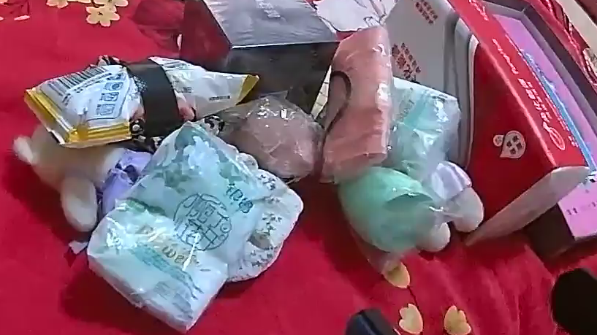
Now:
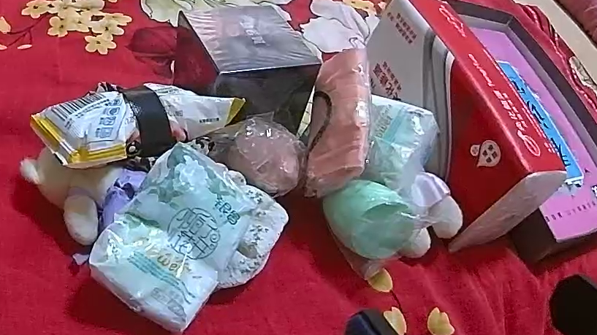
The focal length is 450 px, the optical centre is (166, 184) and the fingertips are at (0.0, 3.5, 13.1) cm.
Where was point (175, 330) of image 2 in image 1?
[180, 328]
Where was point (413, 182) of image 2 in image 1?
[434, 172]
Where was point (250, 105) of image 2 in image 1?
[263, 83]
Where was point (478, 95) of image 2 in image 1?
[503, 83]
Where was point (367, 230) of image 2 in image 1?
[386, 222]
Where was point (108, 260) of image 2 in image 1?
[108, 252]
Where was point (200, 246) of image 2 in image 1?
[209, 236]
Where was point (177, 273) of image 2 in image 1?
[183, 265]
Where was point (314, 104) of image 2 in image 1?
[331, 84]
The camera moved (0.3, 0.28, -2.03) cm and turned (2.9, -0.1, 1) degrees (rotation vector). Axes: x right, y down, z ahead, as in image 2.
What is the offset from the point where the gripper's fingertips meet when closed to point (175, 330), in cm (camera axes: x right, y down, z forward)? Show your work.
Same point in image 1: (180, 328)
Lens distortion: small
Without the rotation = (180, 328) rotated by (-2.9, 0.1, -1) degrees = (184, 353)
Disparity in y = 353 - 330 = 23 px
Pixels from centre = 353 - 184 = 169 px
Depth = (focal length * move down - pixels from centre * move ahead) / disparity = (450 * 0.28 - 169 * (-2.03)) / 23 = (126 - (-343.07)) / 23 = 469.07 / 23 = 20.4 cm
Right of the camera: about 0.4 cm
Down from the camera: about 6.9 cm
From the fingertips = (right, down, depth) - fingertips = (0.4, 6.9, 20.4) - (0.0, 3.5, 13.1) = (0.4, 3.4, 7.3) cm
Between the fingers? no
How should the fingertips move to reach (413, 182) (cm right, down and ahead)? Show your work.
Same point in image 1: (434, 172)
Lens distortion: too large to triangulate
Depth: about 23.8 cm
Right of the camera: about 14.6 cm
Down from the camera: about -0.1 cm
From the fingertips = (right, down, depth) - fingertips = (14.6, -0.1, 23.8) - (0.0, 3.5, 13.1) = (14.6, -3.6, 10.7) cm
Between the fingers? no
